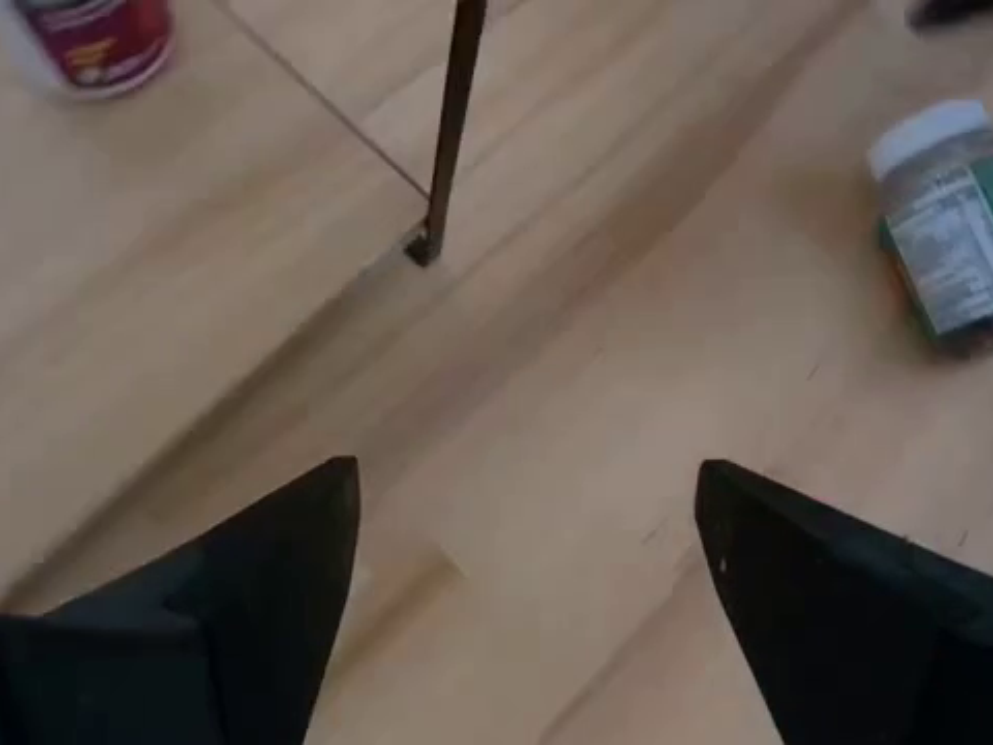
### The white cap at 954,116: how do the jaws need to move on all three axes to get there in cm? Reply in plain English.
Go 20.5 cm right, 6.4 cm up and 22.7 cm forward.

